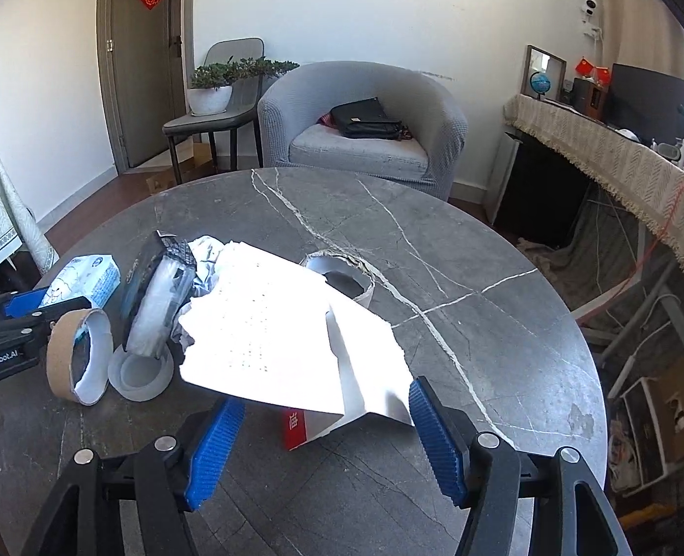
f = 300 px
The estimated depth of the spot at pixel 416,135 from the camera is 109.7 centimetres.
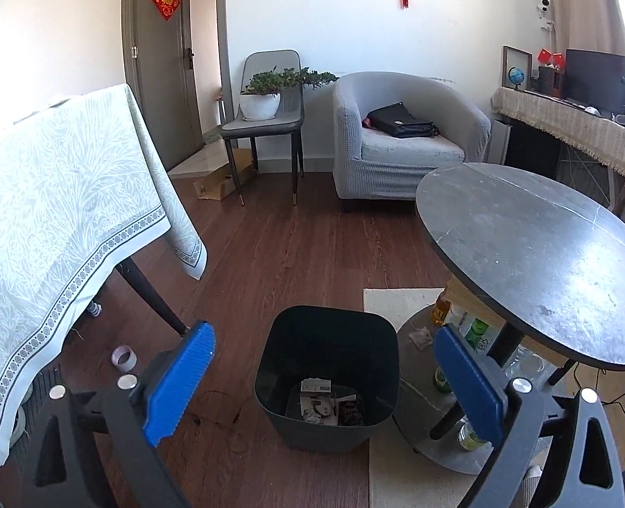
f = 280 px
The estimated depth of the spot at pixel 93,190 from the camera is 32.3 centimetres.
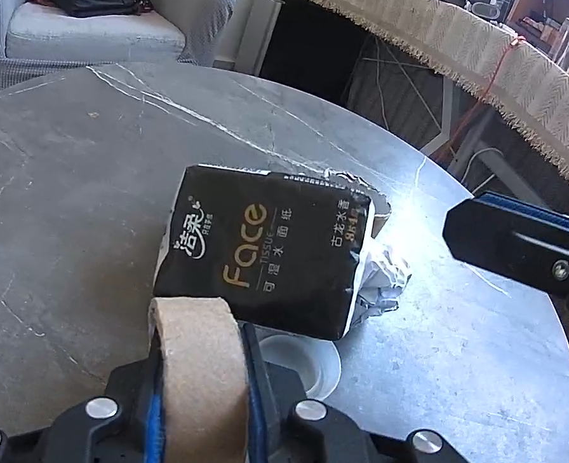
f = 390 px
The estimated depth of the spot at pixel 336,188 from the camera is 14.1 centimetres.
